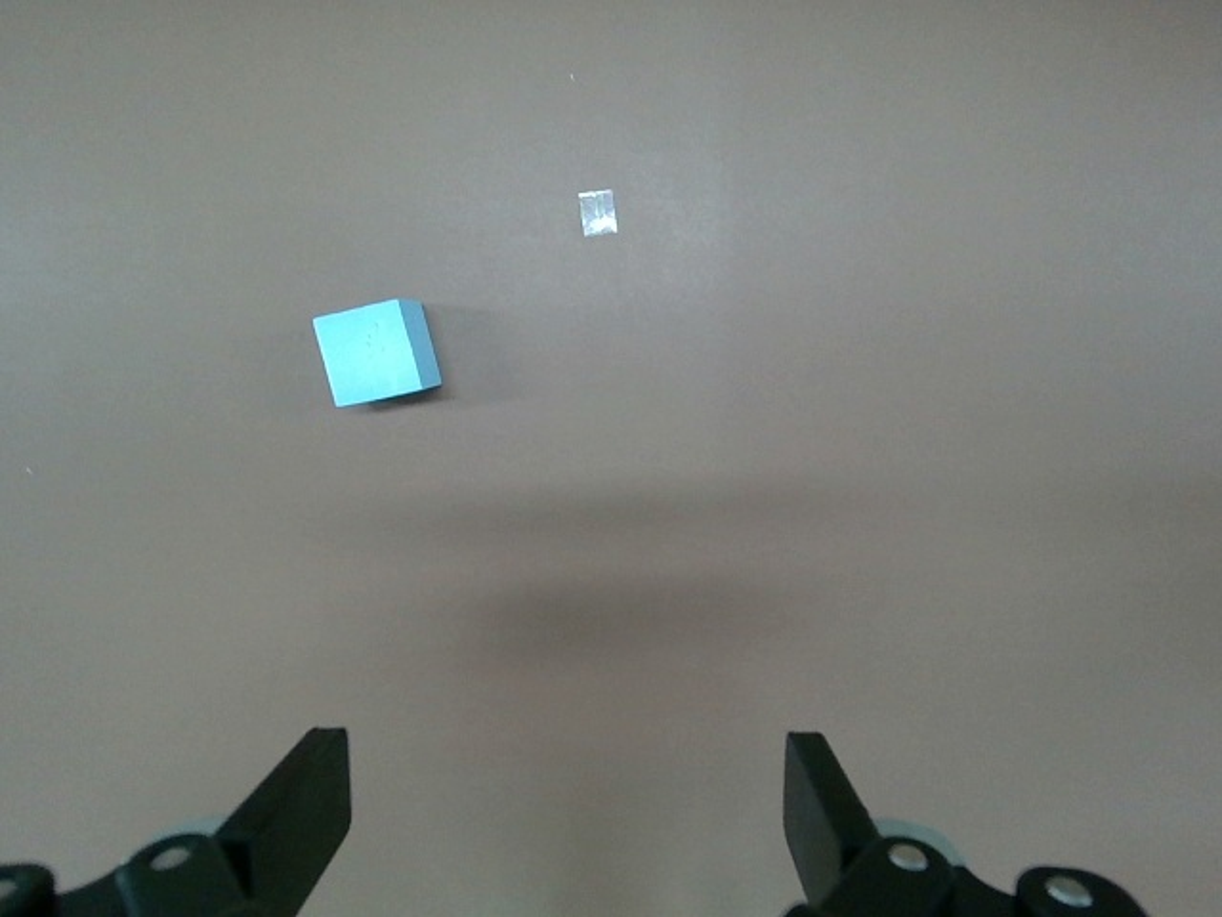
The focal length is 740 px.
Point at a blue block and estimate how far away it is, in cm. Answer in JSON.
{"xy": [375, 344], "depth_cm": 48.3}
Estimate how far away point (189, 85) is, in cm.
50.6
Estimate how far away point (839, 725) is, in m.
0.58
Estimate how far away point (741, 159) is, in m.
0.51
